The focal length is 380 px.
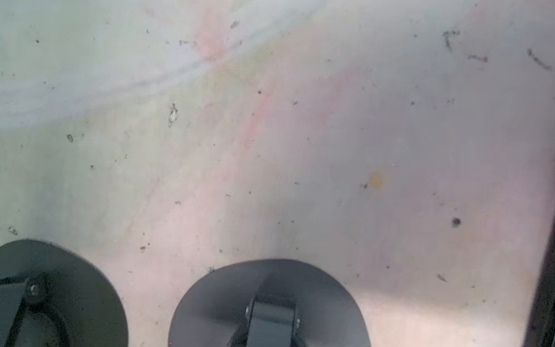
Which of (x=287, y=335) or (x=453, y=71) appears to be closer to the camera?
(x=287, y=335)

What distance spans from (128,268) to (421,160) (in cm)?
12.6

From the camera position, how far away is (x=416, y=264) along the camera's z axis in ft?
0.490

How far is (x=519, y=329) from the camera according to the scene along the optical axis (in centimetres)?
14.6

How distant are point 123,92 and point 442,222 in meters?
0.137

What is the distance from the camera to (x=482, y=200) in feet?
0.494

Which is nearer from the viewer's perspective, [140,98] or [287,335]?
[287,335]

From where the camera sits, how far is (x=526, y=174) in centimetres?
15.1

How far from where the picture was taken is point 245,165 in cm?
15.6

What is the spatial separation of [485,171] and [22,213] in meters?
0.192

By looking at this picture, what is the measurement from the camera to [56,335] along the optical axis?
0.482 ft

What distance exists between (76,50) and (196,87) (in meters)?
0.057

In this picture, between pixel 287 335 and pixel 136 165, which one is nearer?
pixel 287 335

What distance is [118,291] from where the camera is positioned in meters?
0.153

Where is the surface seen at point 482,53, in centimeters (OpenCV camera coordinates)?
(7.3, -3.9, 15.5)

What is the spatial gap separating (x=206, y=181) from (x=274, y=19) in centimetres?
6.6

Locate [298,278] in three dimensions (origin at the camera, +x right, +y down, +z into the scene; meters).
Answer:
(0.008, 0.040, 0.151)

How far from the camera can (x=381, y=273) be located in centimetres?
15.0

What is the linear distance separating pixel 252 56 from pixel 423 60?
0.065 metres

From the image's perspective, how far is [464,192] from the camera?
151mm

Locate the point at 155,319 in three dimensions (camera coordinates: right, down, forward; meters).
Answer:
(-0.052, 0.059, 0.151)
